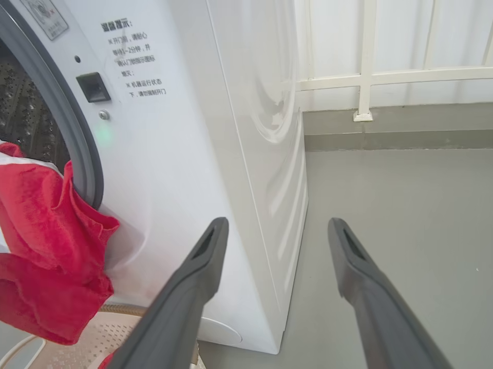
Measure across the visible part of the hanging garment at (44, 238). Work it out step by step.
Real size ≈ 20.8 cm
Opposite edges: (37, 335), (51, 163)
Apparent size = √((51 − 37)² + (335 − 163)²) = 173 px
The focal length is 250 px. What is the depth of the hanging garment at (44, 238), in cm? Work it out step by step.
Depth = focal length × real size ÷ apparent size = 250 × 20.8 ÷ 173 = 30.1 cm
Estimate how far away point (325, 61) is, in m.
1.047
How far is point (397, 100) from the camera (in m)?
1.134
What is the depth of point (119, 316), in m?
0.433
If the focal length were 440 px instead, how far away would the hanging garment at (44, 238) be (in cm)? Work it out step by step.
Depth = focal length × real size ÷ apparent size = 440 × 20.8 ÷ 173 = 52.9 cm
